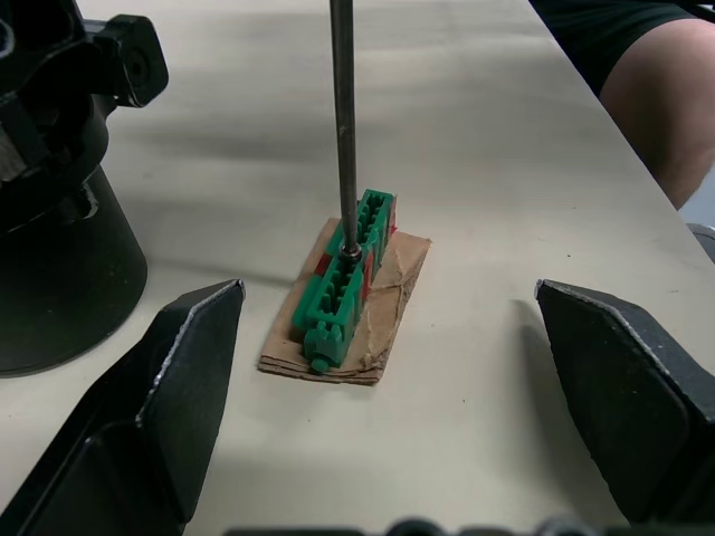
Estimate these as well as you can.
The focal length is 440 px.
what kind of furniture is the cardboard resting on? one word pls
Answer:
Table
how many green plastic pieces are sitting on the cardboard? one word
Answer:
One
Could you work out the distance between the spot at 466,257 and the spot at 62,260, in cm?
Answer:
9.9
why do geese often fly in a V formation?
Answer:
It saves energy, since each bird gets lift from the air pushed up by the one ahead.
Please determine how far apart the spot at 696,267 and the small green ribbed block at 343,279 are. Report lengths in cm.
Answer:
10.2
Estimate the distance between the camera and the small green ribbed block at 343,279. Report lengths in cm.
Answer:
9.7
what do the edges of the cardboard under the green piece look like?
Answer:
rough, torn and layered
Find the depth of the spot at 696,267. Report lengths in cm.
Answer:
12.2
